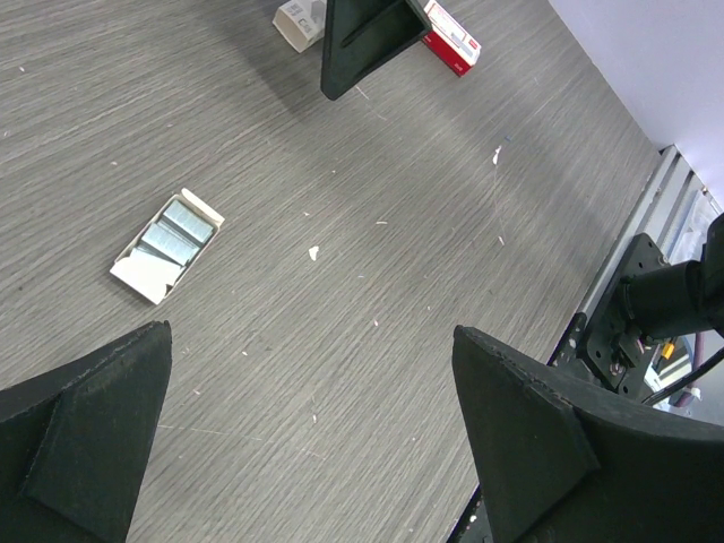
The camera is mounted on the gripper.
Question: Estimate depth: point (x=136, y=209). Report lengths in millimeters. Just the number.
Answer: 263

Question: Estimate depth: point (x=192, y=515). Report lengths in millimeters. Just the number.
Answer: 232

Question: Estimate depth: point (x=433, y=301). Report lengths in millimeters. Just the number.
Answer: 364

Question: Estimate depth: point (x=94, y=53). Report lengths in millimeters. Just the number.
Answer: 278

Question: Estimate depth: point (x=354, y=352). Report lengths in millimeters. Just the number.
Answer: 313

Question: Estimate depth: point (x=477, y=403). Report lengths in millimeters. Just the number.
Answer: 127

